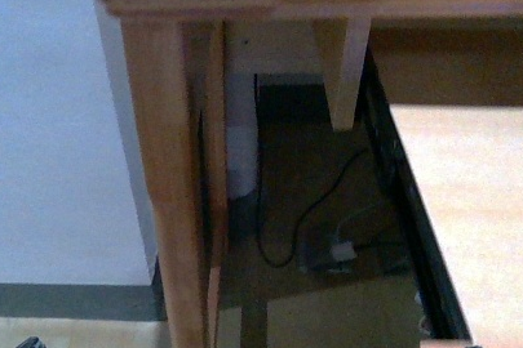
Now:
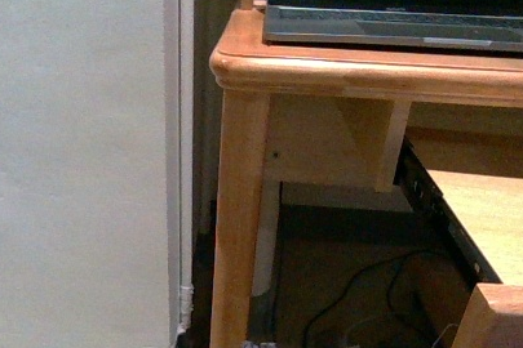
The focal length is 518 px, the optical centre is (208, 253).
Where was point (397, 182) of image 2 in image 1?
[358, 118]
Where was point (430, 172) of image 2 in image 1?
[396, 111]
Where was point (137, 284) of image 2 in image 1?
[102, 207]
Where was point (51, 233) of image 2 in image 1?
out of view
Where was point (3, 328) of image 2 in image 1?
out of view
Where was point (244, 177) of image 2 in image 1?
[166, 126]
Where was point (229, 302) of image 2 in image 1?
[175, 260]
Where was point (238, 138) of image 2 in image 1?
[149, 80]
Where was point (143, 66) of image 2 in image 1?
out of view
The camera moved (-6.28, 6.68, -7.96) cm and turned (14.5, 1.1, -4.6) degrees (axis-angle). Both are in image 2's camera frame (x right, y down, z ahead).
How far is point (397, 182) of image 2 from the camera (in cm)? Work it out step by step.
Match in image 1: (358, 118)
Lens distortion: small
With the camera's turn undone = (358, 118) rotated by (-14.5, -1.1, 4.6) degrees = (348, 264)
Parallax in y = 264 − 182 = 82 px
Pixels from centre = 264 − 253 = 11 px
Depth = (focal length × move down − pixels from centre × move ahead) ÷ parallax = (518 × 6.68 − 11 × (-7.96)) ÷ 82 = (3460.24 − (-87.56)) ÷ 82 = 3547.8 ÷ 82 = 43.3 cm
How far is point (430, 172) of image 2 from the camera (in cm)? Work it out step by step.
Match in image 1: (396, 111)
Lens distortion: small
With the camera's turn undone = (396, 111) rotated by (-14.5, -1.1, 4.6) degrees = (384, 260)
Parallax in y = 260 − 172 = 88 px
Pixels from centre = 260 − 253 = 7 px
Depth = (focal length × move down − pixels from centre × move ahead) ÷ parallax = (518 × 6.68 − 7 × (-7.96)) ÷ 88 = (3460.24 − (-55.72)) ÷ 88 = 3515.96 ÷ 88 = 40.0 cm
